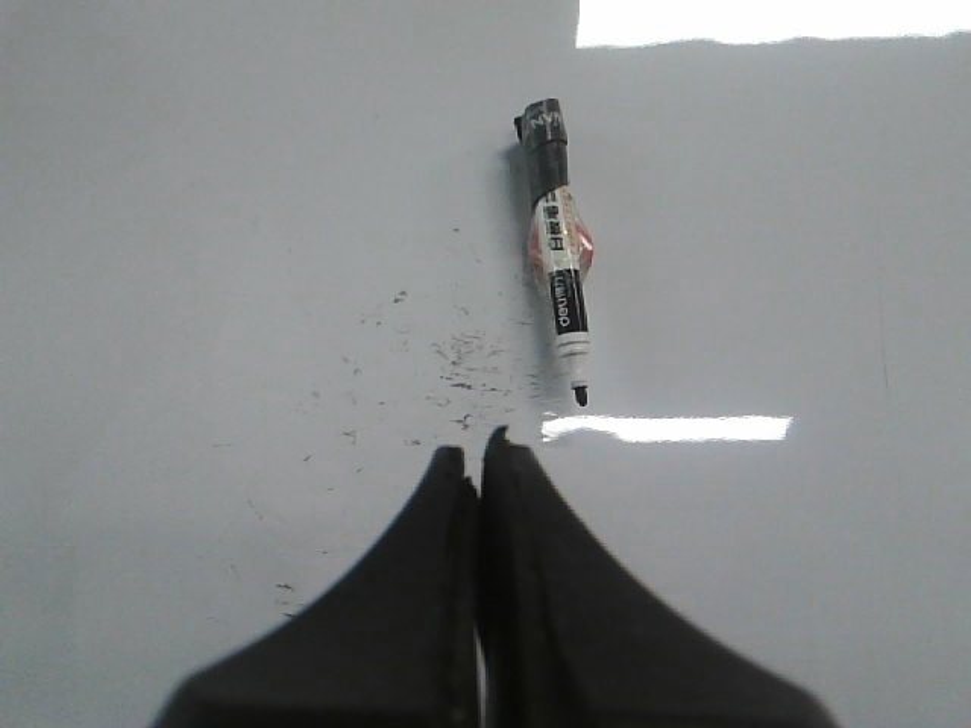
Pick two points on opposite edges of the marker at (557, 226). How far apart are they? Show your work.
Real size ≈ 13.5 cm
Opposite edges: (544, 99), (576, 402)
Apparent size = √((576 - 544)² + (402 - 99)²) = 305 px
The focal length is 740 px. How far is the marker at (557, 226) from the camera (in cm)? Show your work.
Depth = focal length · real size / apparent size = 740 · 13.5 / 305 = 32.8 cm
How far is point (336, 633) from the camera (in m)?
0.067
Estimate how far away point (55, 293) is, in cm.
34.3
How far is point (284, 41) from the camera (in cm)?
36.7
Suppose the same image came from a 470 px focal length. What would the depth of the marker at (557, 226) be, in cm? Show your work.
Depth = focal length · real size / apparent size = 470 · 13.5 / 305 = 20.8 cm
